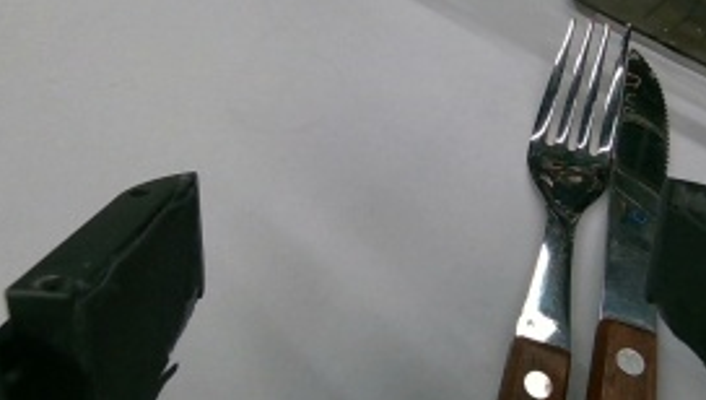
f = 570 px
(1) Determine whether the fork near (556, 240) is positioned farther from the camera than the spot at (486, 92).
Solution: No.
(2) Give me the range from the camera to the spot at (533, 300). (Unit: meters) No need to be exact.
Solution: Approx. 0.14 meters.
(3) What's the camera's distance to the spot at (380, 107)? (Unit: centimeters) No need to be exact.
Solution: Approx. 18 centimeters.
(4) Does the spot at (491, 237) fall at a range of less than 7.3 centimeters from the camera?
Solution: No.
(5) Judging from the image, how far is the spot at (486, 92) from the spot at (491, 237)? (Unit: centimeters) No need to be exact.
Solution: Approx. 6 centimeters.
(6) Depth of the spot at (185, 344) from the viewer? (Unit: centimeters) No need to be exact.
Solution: Approx. 14 centimeters.
